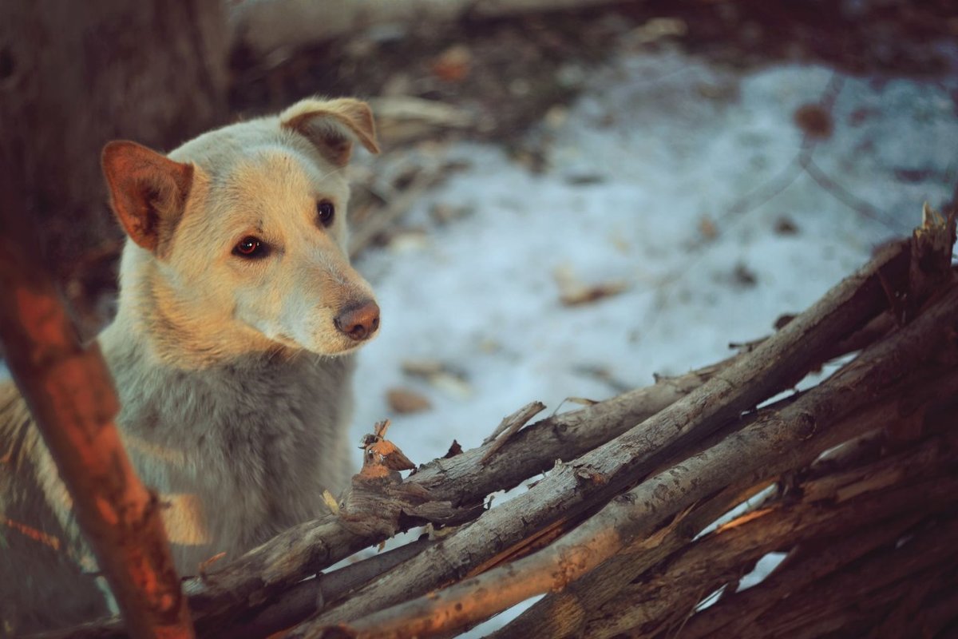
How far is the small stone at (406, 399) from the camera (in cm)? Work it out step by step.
Opposite edges: (385, 401), (430, 401)
Physical size ~ 3.5 cm
Size in the image = 430 - 385 = 45 px
Focal length ~ 1830 px
Distance from the camera = focal length * physical size / size in the image = 1830 * 3.5 / 45 = 142.3 cm
